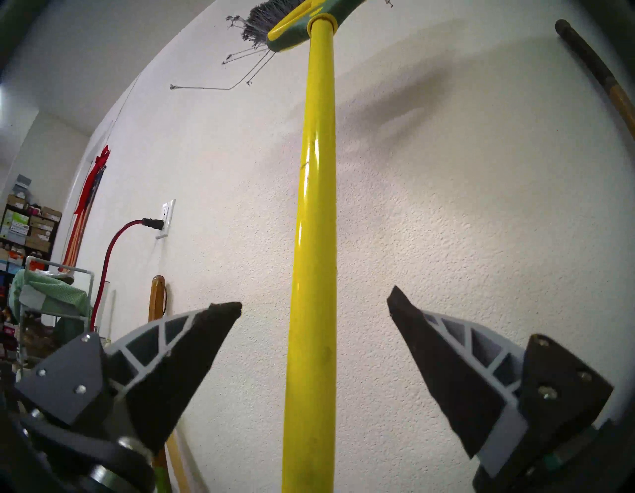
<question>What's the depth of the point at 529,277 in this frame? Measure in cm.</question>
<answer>23.6</answer>
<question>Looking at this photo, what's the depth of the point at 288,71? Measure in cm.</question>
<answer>58.8</answer>
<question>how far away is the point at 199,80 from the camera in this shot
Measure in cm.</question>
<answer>92.3</answer>
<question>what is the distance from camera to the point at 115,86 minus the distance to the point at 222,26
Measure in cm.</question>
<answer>111.1</answer>
